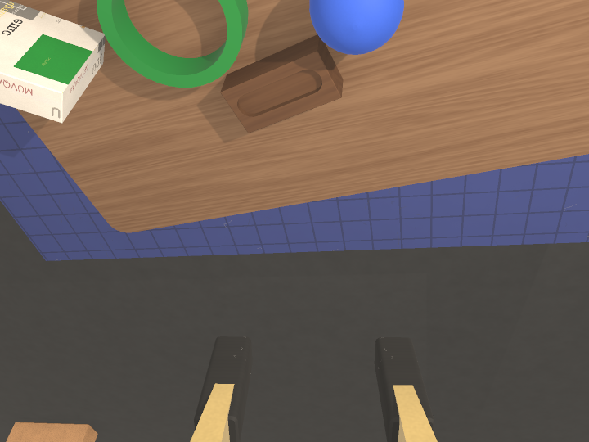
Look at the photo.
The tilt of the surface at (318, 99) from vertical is 90 degrees.
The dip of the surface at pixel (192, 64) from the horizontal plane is 90 degrees.
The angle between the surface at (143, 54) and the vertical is 0 degrees.
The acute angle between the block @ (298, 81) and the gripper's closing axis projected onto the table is 26 degrees.
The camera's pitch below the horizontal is 44 degrees.
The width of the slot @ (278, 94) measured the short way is 2 centimeters.
